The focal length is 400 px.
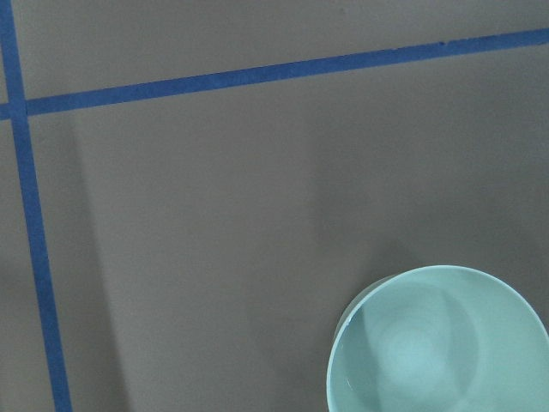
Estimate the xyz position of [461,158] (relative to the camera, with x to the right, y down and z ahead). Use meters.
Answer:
(0.116, -0.031, 0.249)

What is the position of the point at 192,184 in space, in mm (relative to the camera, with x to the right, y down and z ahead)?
(-50, -14, 241)

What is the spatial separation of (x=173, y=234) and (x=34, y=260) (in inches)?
3.27

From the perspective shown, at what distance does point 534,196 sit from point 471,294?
0.078 metres

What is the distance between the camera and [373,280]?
0.806ft

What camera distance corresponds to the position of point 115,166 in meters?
0.239

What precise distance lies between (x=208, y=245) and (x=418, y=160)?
0.139 meters

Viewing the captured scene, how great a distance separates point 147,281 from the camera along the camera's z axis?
0.239m

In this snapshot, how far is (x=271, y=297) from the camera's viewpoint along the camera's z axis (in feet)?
0.795

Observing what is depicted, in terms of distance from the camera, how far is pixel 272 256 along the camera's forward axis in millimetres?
243

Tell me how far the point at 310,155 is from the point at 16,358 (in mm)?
213

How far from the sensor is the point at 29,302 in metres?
0.236

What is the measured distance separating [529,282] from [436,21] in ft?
0.573

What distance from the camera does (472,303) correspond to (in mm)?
238

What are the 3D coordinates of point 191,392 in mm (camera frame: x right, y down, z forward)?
(-50, 111, 239)

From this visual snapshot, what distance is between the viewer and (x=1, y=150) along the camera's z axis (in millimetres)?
236

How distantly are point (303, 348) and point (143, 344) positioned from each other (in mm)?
96

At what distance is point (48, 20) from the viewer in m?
0.239
